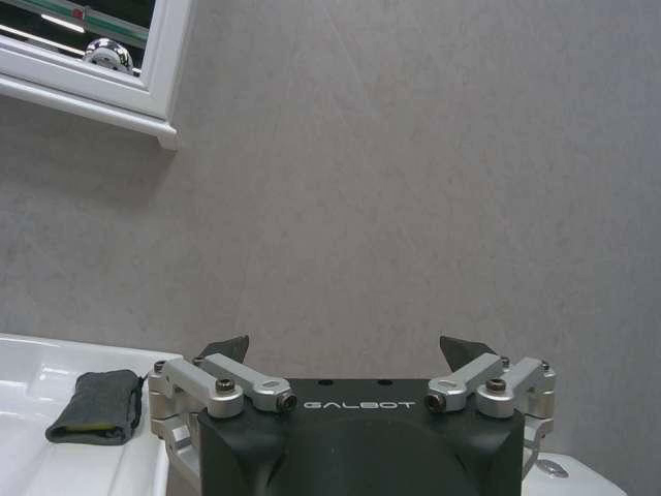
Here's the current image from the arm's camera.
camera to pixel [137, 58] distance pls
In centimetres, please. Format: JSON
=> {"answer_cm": 61.4}
